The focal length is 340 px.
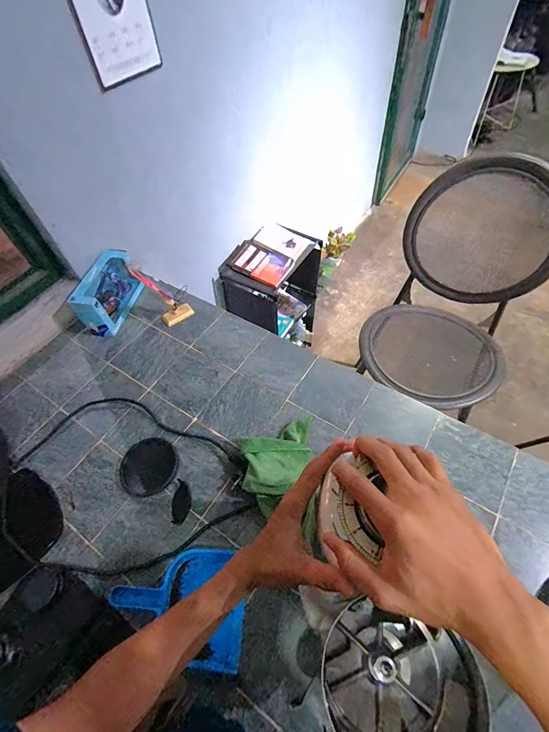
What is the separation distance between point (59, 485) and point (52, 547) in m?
0.120

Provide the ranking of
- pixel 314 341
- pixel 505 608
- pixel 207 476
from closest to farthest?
1. pixel 505 608
2. pixel 207 476
3. pixel 314 341

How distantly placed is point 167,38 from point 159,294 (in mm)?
708

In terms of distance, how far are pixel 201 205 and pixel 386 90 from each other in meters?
1.658

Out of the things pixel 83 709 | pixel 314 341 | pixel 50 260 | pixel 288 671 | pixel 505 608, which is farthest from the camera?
pixel 314 341

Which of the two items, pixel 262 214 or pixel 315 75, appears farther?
pixel 262 214

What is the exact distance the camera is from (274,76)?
1.368 meters

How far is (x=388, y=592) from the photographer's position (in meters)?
0.262

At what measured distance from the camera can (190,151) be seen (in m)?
1.315

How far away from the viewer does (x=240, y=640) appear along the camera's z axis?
54.0 centimetres

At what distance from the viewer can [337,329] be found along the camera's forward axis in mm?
2267

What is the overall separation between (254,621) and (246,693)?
0.087 m

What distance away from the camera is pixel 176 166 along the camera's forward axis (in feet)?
4.392

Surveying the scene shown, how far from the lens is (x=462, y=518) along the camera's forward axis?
0.893 ft

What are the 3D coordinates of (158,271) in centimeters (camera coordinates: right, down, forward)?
(-55.5, -45.0, 163.2)

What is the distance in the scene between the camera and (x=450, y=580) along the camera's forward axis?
0.249m

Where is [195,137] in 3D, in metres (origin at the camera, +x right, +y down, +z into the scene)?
(-0.296, -0.852, 1.276)

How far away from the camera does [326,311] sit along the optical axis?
90.62 inches

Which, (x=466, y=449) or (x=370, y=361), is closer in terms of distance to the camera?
(x=466, y=449)

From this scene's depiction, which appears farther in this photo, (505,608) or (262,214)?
(262,214)

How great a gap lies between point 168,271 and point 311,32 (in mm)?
1140

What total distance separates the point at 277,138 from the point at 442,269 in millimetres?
1027

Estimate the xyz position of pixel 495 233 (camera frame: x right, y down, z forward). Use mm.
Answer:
(639, -383, 999)
